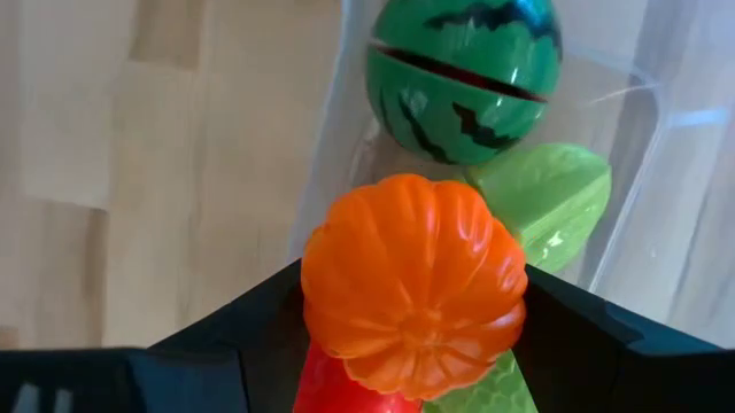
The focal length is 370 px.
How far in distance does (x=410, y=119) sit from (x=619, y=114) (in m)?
0.098

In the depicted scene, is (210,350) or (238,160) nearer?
(210,350)

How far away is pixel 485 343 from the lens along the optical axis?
7.8cm

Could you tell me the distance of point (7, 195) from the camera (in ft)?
0.574

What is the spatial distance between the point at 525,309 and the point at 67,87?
20.5 cm

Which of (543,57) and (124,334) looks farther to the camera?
(124,334)

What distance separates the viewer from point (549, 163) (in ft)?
0.410

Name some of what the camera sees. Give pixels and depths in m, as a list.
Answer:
- orange pumpkin-like toy [410,281]: 0.074 m

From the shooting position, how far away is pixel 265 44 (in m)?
0.157

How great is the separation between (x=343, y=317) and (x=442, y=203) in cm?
3.1

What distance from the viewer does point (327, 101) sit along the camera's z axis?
0.159 meters

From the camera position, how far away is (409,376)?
7.9cm

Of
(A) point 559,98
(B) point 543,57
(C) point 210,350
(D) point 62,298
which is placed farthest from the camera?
(D) point 62,298

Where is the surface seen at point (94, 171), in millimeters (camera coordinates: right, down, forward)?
(-129, -17, 170)

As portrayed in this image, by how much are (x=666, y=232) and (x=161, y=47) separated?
0.232m

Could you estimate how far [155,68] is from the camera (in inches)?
6.34

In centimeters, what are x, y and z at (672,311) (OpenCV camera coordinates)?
(13.3, 4.6, 16.4)

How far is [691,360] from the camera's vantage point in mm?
47
